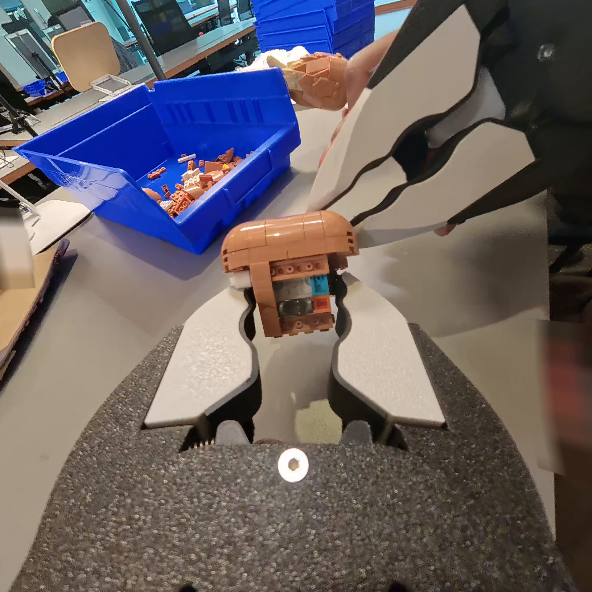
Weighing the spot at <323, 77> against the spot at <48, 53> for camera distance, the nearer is the spot at <323, 77>.
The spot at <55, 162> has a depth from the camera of 25.6 cm.
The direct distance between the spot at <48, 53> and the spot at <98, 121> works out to 367.2 cm.
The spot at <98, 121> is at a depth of 36.8 cm.
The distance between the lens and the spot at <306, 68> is 27.2 cm.
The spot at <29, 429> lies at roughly 19.0 cm from the camera.
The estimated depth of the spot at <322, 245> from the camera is 10.3 cm.
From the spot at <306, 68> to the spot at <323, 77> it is 2.1 cm.
